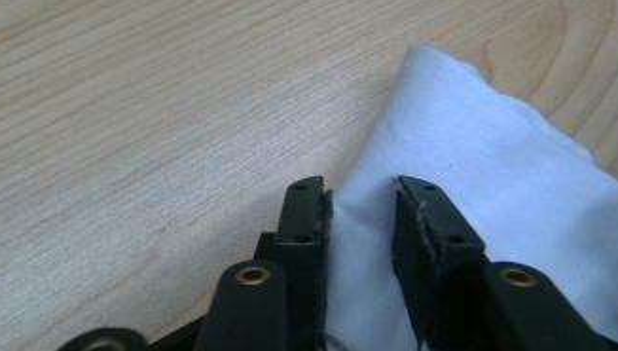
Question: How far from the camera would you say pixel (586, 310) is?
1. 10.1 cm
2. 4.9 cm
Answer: 1

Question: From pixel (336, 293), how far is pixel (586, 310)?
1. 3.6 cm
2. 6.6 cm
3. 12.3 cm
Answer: 2

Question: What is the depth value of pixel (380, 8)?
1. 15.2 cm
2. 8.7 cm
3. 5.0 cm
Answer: 1

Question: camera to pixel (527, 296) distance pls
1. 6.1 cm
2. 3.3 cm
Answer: 1

